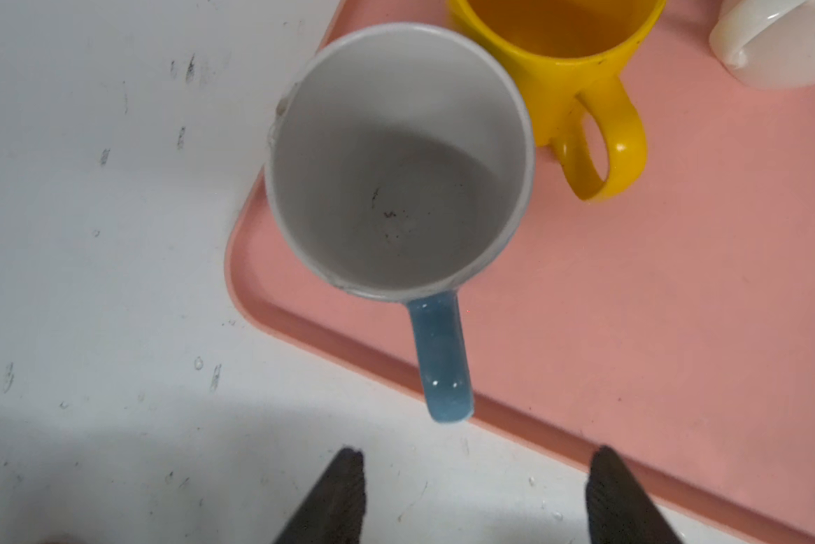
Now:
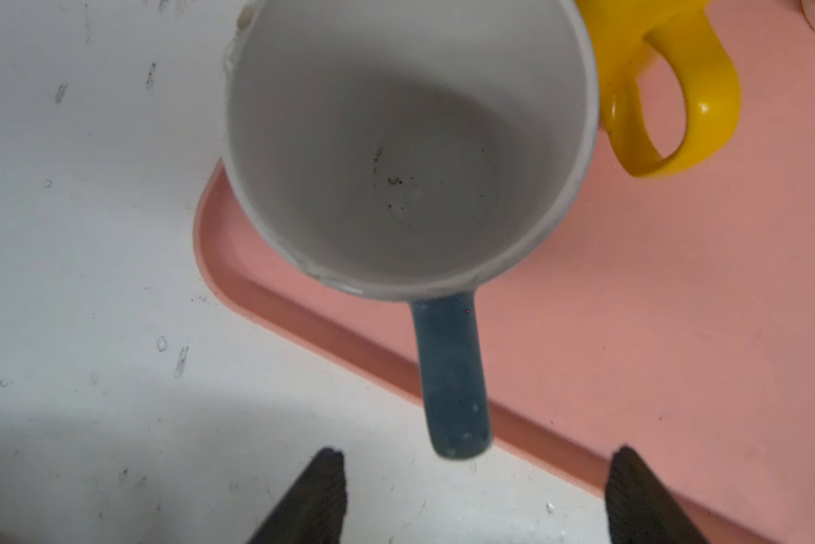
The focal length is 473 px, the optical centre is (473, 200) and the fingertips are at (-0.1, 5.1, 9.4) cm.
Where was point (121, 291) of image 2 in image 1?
[162, 321]
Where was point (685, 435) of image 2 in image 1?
[640, 412]
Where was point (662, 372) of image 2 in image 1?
[618, 360]
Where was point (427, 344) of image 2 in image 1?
[422, 338]
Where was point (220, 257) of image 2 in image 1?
[246, 287]
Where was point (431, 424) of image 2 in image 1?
[429, 404]
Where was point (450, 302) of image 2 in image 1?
[438, 301]
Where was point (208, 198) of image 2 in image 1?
[235, 238]
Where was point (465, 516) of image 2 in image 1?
[461, 493]
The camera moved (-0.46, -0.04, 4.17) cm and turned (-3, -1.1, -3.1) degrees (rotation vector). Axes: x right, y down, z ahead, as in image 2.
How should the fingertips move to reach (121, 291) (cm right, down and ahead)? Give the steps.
Same point in image 1: (162, 321)
Lens distortion: small
With the camera's turn undone = (162, 321) rotated by (3, 1.1, 3.1) degrees = (173, 277)
Parallax in x = 173 - 121 = 52 px
Pixels from centre = 173 - 473 = -300 px
Depth = (focal length * move right - pixels from centre * move ahead) / parallax = (473 * (-0.46) - (-300) * 4.17) / 52 = (-217.58 - (-1251)) / 52 = 1033.42 / 52 = 19.9 cm
Right of the camera ≈ -14.9 cm
Down from the camera ≈ 3.6 cm
Offset = (right, down, depth) - fingertips = (-14.9, 3.6, 19.9) - (-0.1, 5.1, 9.4) = (-14.8, -1.5, 10.5) cm
Is that point where the fingertips would close? no
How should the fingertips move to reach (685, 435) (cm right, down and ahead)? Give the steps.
Same point in image 1: (640, 412)
Lens distortion: small
With the camera's turn undone = (640, 412) rotated by (3, 1.1, 3.1) degrees = (636, 393)
Parallax in x = 636 - 685 = -49 px
Pixels from centre = 636 - 473 = 163 px
Depth = (focal length * move right - pixels from centre * move ahead) / parallax = (473 * (-0.46) - 163 * 4.17) / (-49) = (-217.58 - 679.71) / (-49) = -897.29 / (-49) = 18.3 cm
Right of the camera ≈ 8.2 cm
Down from the camera ≈ 8.5 cm
Offset = (right, down, depth) - fingertips = (8.2, 8.5, 18.3) - (-0.1, 5.1, 9.4) = (8.3, 3.4, 8.9) cm
Is that point where the fingertips would close? no
